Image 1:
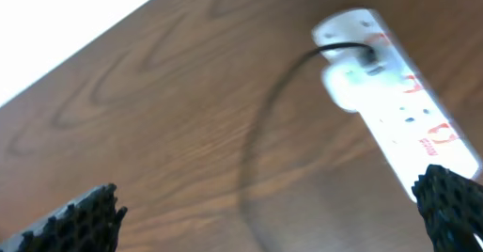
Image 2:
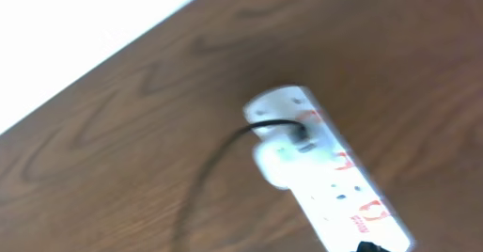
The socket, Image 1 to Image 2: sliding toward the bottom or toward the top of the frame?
toward the bottom
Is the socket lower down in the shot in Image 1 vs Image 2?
no
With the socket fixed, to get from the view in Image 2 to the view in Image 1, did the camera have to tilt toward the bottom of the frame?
yes
